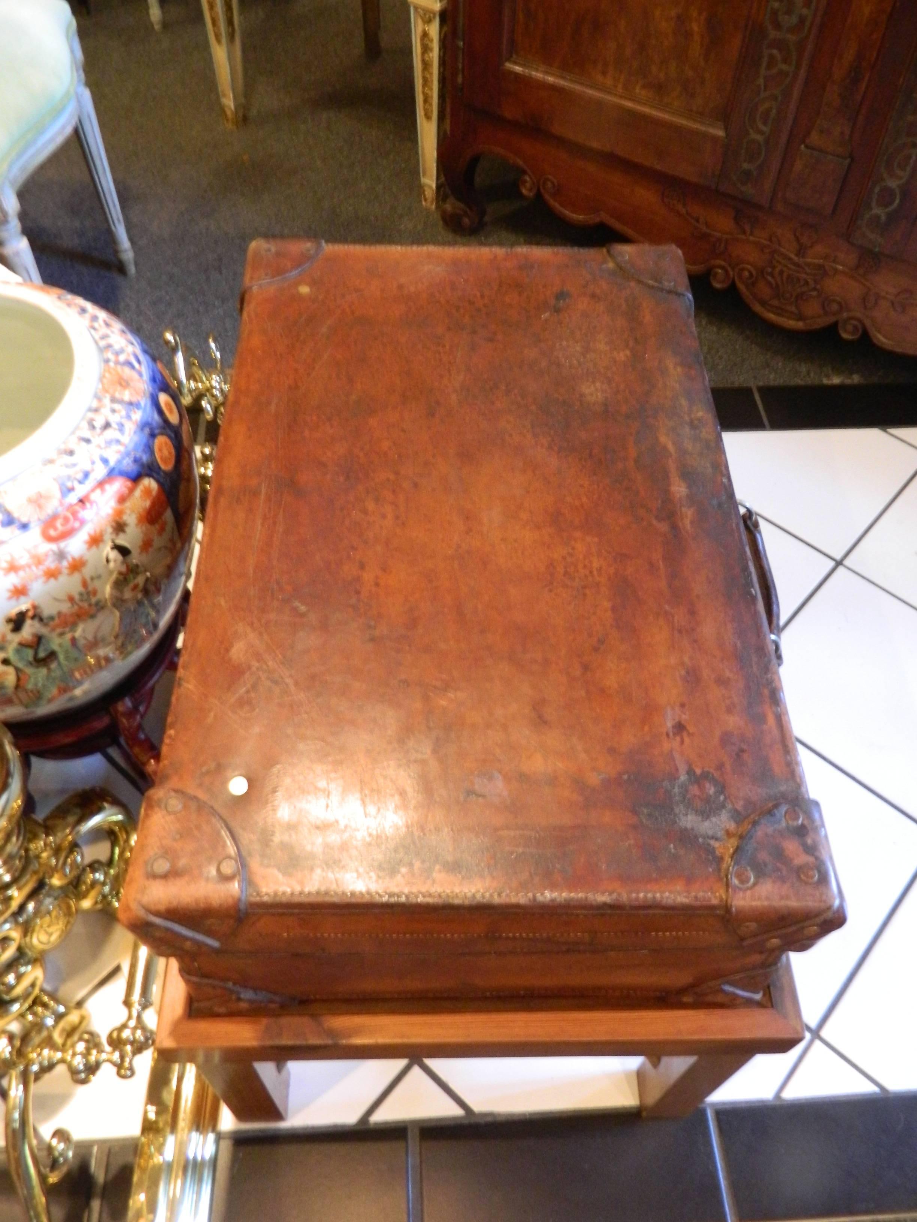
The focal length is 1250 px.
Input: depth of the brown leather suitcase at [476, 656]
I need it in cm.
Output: Approx. 83.3 centimetres
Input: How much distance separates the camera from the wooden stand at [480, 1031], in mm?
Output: Approx. 851 millimetres
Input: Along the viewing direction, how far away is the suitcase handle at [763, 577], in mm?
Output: Approx. 1013 millimetres
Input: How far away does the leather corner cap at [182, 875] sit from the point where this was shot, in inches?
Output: Approx. 29.5 inches
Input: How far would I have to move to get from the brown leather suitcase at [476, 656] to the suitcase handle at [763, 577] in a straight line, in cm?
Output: Approx. 30.1 centimetres
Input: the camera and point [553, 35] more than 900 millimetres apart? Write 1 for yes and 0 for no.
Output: 1
